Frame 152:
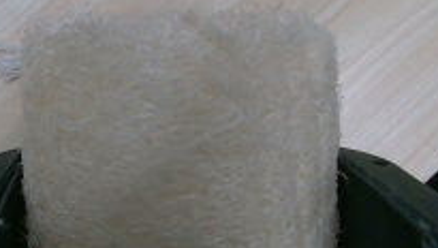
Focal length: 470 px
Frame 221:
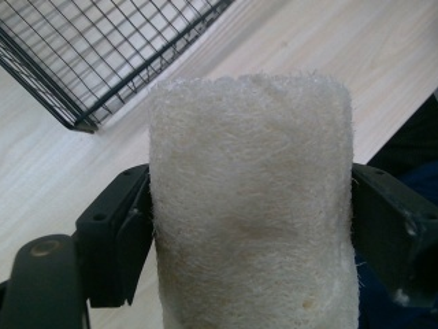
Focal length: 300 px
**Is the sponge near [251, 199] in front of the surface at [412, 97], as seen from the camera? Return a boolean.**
True

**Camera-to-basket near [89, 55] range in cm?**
24.8

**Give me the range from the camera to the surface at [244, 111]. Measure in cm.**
7.3

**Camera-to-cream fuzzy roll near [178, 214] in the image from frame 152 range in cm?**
7.5

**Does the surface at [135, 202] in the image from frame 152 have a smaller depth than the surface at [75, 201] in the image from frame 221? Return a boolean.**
True

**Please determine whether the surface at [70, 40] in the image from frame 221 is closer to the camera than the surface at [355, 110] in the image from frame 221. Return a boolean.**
True

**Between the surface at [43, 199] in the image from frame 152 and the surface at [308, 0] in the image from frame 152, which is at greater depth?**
surface at [308, 0] in the image from frame 152

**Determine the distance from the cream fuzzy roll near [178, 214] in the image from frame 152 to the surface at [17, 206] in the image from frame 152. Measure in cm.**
3.2

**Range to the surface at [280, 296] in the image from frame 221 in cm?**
7.7

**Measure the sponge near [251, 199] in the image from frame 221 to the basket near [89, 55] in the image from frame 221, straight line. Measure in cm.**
23.0

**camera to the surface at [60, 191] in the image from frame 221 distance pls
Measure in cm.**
25.2

